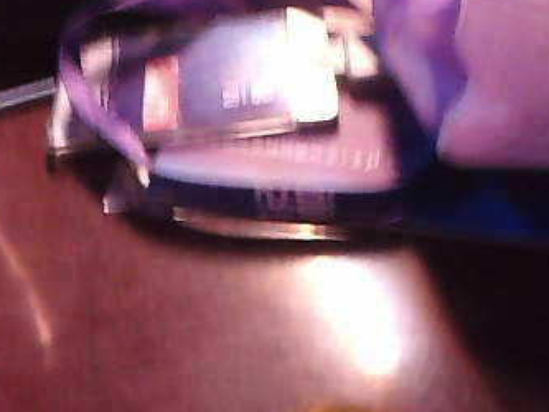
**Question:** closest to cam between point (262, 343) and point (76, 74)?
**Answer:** point (262, 343)

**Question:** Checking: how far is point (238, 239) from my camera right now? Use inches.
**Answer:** 10.1

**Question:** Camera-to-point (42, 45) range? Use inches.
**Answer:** 12.5

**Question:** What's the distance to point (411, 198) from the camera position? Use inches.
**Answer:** 10.0

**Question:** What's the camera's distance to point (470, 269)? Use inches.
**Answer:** 9.4

